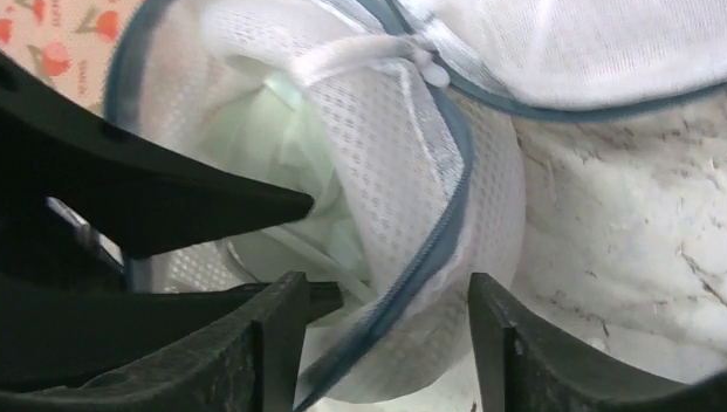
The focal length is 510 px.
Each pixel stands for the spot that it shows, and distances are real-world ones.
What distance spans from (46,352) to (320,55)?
9.8 cm

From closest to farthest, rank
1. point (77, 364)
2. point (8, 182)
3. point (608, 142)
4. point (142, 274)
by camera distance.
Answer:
point (77, 364) → point (8, 182) → point (608, 142) → point (142, 274)

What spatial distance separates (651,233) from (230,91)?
16.8cm

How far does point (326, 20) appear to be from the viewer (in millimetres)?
164

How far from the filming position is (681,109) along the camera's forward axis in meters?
0.16

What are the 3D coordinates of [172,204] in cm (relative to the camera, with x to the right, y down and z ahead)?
(-6.5, 0.0, 18.0)

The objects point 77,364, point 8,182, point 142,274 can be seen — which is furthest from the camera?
point 142,274

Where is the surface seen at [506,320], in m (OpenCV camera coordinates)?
(0.029, 0.023, 0.101)

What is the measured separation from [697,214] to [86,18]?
1.109 ft

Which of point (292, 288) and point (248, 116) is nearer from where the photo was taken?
point (292, 288)

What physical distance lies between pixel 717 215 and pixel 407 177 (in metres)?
0.11

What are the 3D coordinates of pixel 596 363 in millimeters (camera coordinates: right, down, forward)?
(38, 25, 78)

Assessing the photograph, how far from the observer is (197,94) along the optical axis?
202 millimetres

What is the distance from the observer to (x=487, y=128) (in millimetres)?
159

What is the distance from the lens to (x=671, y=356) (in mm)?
169

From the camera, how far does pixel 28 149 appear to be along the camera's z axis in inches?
5.77

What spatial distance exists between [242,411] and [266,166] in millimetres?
134

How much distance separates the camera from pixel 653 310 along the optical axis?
0.17m

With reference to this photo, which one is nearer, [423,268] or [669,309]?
[423,268]

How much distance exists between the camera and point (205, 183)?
17.8 cm

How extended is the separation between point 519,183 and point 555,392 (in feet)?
0.35

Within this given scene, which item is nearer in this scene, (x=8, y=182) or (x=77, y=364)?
(x=77, y=364)

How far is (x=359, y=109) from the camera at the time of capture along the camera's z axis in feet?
0.47
